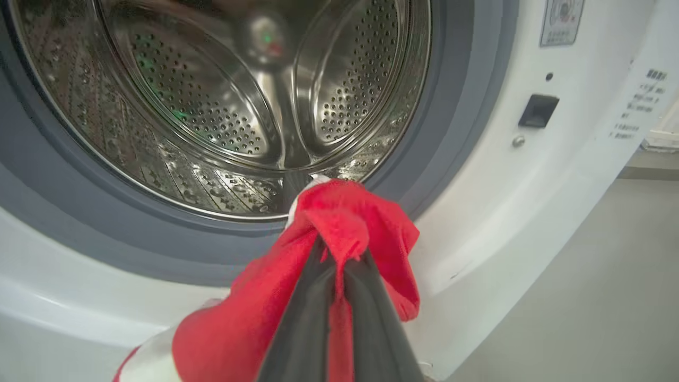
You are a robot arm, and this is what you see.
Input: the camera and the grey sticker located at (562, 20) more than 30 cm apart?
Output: no
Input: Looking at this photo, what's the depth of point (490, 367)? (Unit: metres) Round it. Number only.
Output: 0.47
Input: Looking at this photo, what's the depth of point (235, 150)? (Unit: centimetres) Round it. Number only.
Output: 51
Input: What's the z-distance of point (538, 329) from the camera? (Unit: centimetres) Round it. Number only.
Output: 55
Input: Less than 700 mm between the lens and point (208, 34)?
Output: yes
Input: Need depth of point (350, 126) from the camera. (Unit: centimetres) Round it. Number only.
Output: 50
